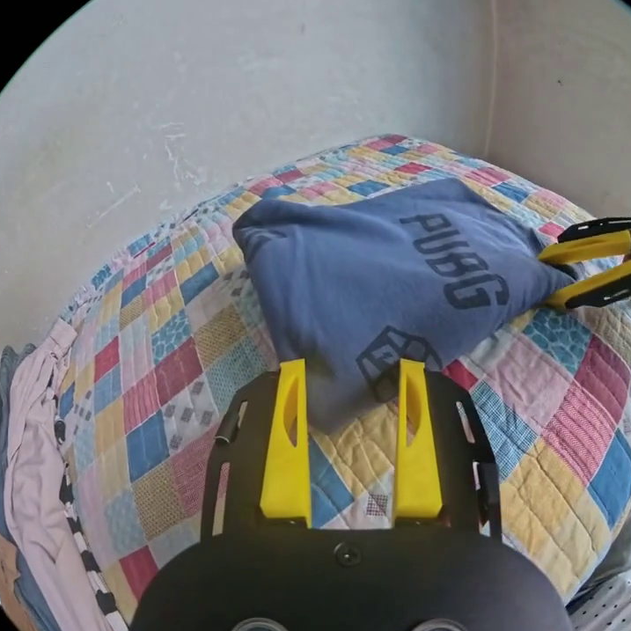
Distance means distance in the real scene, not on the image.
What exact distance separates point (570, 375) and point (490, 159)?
1.541m

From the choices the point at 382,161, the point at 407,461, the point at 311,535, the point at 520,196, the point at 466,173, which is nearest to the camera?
the point at 311,535

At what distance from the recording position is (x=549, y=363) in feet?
0.540

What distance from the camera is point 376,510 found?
143 mm

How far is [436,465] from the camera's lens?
2.32 inches

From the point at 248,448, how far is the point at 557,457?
23.5cm

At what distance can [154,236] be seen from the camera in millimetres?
609

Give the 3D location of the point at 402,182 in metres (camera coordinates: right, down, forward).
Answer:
(0.175, -0.295, 0.478)

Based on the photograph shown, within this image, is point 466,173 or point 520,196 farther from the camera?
point 466,173

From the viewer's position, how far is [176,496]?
0.612 ft

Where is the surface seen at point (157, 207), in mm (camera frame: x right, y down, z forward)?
(-441, -308, 588)

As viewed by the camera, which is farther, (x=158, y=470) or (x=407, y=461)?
(x=158, y=470)

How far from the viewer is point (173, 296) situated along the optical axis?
0.410 metres

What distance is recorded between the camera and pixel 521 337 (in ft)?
0.629

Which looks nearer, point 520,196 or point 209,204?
point 520,196

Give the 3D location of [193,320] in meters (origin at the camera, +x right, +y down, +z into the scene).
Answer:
(-0.183, 0.003, 0.349)

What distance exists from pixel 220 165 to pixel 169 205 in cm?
17.3

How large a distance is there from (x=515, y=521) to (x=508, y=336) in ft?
0.574

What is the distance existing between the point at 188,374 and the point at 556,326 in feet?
1.455

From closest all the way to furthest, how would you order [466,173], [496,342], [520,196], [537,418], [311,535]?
[311,535]
[537,418]
[496,342]
[520,196]
[466,173]

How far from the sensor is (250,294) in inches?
13.49

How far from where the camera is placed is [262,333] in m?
0.292

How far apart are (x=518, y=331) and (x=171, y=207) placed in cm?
80.6
